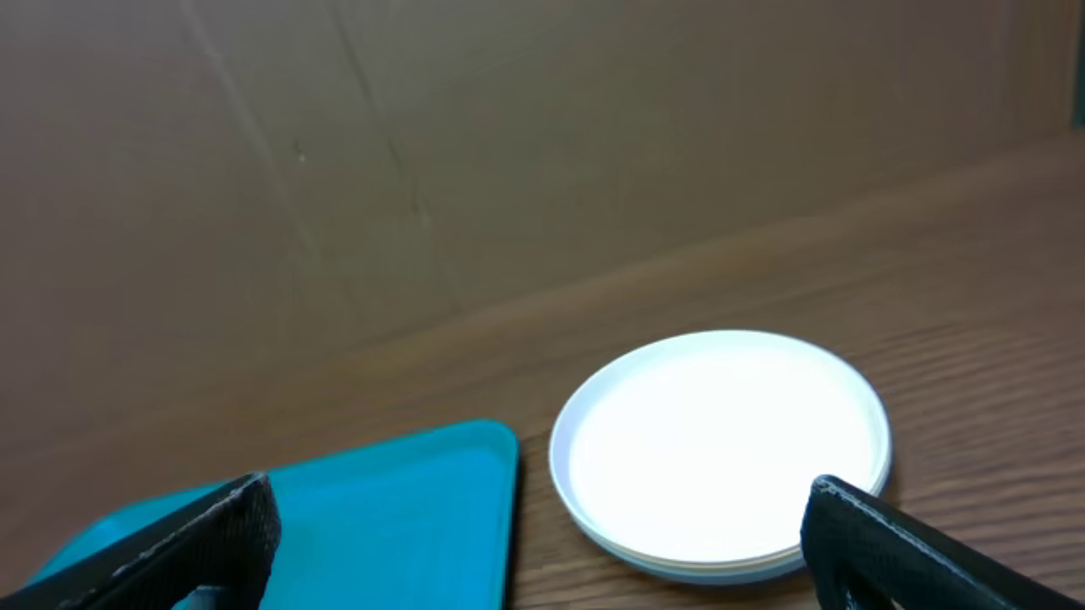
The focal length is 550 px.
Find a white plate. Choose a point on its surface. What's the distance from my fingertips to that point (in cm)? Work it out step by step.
Where the fingertips would meet: pixel (536, 504), depth ≈ 9.5 cm
White plate: pixel (721, 443), depth ≈ 33.5 cm
Ahead = object depth − fingertip depth = 33.5 − 9.5 = 24.0 cm
Right of the fingertips ≈ 11.2 cm
Down from the fingertips ≈ 5.1 cm
Total distance = √(ahead² + right² + down²) = √(24.0² + 11.2² + 5.1²) = 27.0 cm
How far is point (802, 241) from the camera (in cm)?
53.1
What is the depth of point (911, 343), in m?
0.36
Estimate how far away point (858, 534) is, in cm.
7.9
